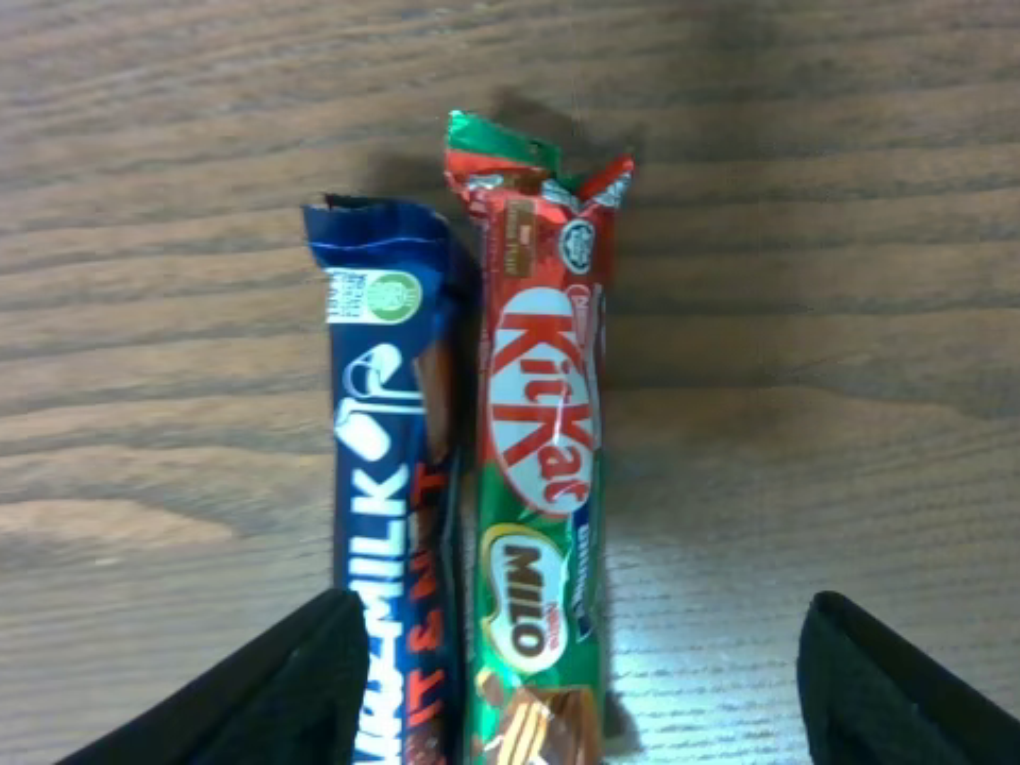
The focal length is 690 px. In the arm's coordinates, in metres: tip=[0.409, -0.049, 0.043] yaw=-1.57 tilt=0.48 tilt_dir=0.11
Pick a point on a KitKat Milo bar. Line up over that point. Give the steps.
KitKat Milo bar: pixel (540, 213)
Spot straight below the gripper: (579, 576)
Gap right in the picture ≈ -0.008 m
Gap up in the picture ≈ 0.064 m
Picture right, in the arm's axes = (cos(yaw), sin(yaw)) = (cos(-1.57), sin(-1.57)) = (0.001, -1.000)
Picture up, in the arm's axes = (-sin(yaw), cos(yaw)) = (1.000, 0.001)
Move = gap right × picture right + gap up × picture up = -0.008 × (0.001, -1.000) + 0.064 × (1.000, 0.001) = (0.064, 0.008) m
Target = tip + move = (0.409, -0.049) + (0.064, 0.008) = (0.473, -0.041) m
Length of the move = √(0.064² + 0.008²) = 0.064 m
Lined up to begin with (within 0.02 m)? 0.064 ≥ 0.02, so no
